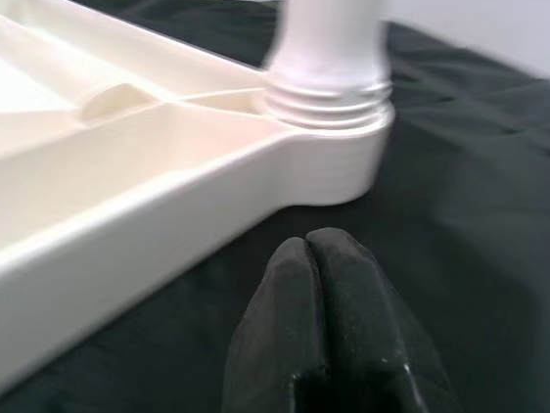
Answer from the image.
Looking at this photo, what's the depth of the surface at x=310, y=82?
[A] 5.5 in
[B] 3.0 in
A

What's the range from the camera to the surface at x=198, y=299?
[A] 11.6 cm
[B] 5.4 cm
A

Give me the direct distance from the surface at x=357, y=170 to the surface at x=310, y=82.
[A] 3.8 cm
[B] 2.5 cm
A

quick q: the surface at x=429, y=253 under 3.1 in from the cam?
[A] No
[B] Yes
A

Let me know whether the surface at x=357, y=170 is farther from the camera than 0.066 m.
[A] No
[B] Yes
B

